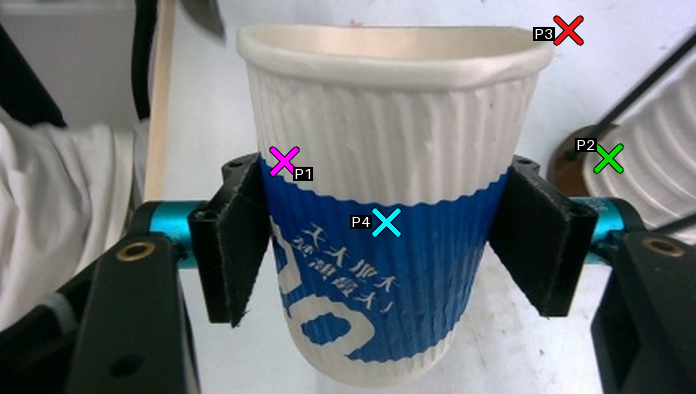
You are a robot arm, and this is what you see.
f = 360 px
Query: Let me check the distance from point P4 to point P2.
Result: That's roughly 0.201m.
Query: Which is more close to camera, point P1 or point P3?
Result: Point P1.
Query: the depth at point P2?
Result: It's about 0.208m away.
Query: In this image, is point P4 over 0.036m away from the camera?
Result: Yes.
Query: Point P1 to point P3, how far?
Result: Around 0.348m.
